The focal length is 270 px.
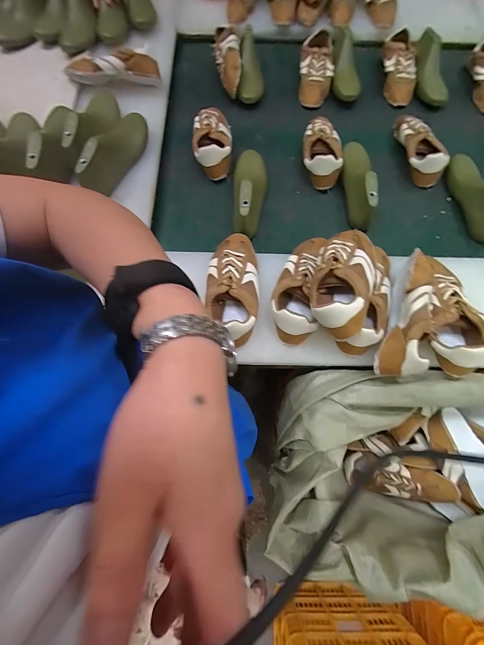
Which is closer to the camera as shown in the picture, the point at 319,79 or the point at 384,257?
the point at 384,257

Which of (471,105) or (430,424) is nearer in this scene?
(430,424)

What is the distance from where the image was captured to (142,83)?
0.738 meters

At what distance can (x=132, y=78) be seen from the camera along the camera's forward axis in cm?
72.3

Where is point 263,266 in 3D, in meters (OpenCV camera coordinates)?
(0.049, -0.127, 0.621)

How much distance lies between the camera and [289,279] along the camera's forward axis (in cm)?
52.1

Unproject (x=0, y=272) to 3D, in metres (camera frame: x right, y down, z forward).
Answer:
(-0.154, -0.032, 0.175)

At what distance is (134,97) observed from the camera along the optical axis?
0.743 meters

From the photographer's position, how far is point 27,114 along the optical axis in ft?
2.228

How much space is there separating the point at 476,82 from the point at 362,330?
99.6cm

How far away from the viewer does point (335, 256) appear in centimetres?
50.9

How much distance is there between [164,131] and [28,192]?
71.4 cm

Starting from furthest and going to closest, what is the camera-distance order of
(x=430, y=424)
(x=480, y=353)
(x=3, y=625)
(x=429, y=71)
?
(x=429, y=71) → (x=430, y=424) → (x=480, y=353) → (x=3, y=625)

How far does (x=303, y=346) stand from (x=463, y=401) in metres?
0.308

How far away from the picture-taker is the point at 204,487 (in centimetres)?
10.8

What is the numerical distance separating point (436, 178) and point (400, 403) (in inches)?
23.82

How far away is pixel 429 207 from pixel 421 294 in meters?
0.400

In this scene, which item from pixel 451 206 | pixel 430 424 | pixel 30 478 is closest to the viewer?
pixel 30 478

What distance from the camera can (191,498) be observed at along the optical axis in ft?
0.343

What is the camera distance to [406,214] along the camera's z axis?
723 mm

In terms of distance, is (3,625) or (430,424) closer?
(3,625)

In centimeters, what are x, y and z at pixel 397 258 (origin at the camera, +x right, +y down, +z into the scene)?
(34.9, -14.4, 61.8)

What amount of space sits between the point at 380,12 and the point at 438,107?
35.6cm
